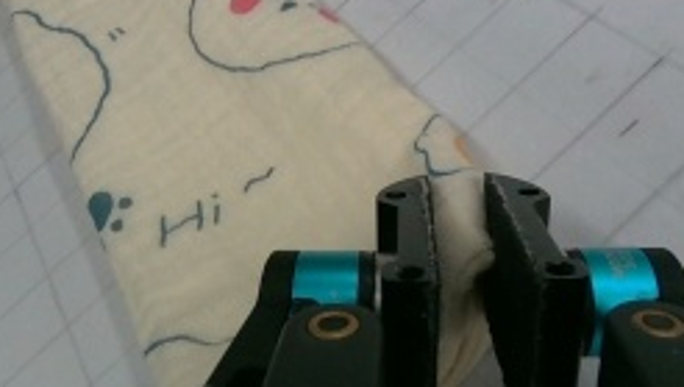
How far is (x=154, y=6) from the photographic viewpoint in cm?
17.5

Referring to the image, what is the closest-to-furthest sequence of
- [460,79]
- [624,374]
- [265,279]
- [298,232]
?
1. [624,374]
2. [265,279]
3. [298,232]
4. [460,79]

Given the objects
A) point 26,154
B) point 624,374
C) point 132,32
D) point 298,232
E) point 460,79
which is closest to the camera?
point 624,374

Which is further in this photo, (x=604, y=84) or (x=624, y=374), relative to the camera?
(x=604, y=84)

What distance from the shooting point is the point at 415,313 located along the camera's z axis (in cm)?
7.2

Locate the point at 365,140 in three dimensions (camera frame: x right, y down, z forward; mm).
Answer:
(5, -10, 112)

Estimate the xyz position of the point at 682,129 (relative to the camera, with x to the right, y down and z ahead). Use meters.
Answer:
(0.066, -0.012, 0.111)

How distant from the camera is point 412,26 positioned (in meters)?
0.153

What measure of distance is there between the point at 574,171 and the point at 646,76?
0.083ft

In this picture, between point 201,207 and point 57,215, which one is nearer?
point 201,207

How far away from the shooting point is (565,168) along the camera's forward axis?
0.387 feet

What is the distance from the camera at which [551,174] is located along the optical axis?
0.390 ft

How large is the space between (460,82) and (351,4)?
1.77 inches

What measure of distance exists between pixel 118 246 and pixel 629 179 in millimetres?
107

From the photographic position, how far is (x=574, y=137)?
0.120 m

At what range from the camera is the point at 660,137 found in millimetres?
112

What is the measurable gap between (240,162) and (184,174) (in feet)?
0.051

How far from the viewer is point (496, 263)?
0.089 meters

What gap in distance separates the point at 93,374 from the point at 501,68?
11.9 cm

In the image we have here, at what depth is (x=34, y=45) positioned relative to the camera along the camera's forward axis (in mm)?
192

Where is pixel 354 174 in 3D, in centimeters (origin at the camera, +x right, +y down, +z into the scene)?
(0.3, -0.3, 10.9)

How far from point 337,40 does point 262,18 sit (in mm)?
23

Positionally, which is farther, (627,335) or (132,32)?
(132,32)
